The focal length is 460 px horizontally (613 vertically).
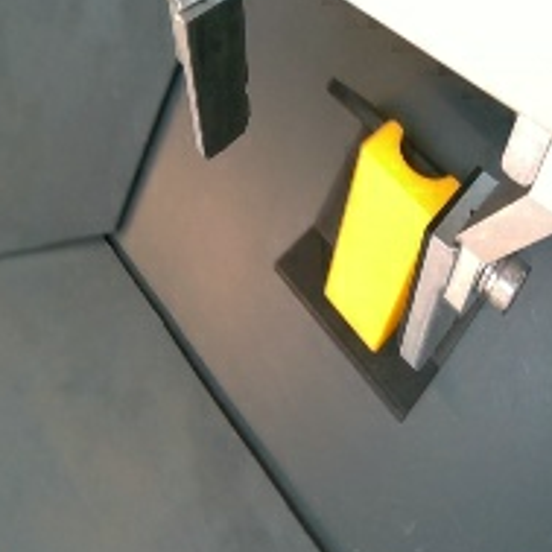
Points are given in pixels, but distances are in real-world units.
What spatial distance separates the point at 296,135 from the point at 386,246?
133 millimetres

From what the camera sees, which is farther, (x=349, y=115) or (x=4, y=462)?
(x=4, y=462)

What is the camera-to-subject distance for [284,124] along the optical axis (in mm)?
358

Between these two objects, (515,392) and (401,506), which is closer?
(515,392)

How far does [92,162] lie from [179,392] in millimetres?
179

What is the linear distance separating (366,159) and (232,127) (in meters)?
0.10

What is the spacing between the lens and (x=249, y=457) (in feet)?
1.24

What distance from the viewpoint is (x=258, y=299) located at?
379 mm

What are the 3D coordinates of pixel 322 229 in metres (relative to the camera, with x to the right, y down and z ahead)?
(0.035, -0.026, 0.338)

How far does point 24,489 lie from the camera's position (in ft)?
1.21

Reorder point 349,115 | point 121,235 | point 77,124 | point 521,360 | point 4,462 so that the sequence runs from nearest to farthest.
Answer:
point 521,360, point 349,115, point 4,462, point 77,124, point 121,235

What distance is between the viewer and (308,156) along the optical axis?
349mm

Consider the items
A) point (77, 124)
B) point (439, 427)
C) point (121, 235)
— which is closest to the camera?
point (439, 427)

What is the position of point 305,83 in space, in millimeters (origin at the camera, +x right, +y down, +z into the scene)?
(22, -108, 347)

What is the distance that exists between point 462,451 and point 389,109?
18.2 cm

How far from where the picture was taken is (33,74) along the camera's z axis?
0.40m

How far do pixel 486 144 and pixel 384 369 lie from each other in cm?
12.5

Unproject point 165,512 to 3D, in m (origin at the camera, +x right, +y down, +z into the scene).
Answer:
(-0.089, 0.143, 0.362)

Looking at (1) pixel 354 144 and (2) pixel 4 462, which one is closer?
(1) pixel 354 144

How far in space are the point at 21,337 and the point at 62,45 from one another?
19.7 centimetres

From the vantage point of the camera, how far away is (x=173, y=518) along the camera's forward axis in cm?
36.0

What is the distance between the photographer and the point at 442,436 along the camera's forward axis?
307mm

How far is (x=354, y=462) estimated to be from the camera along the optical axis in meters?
0.34
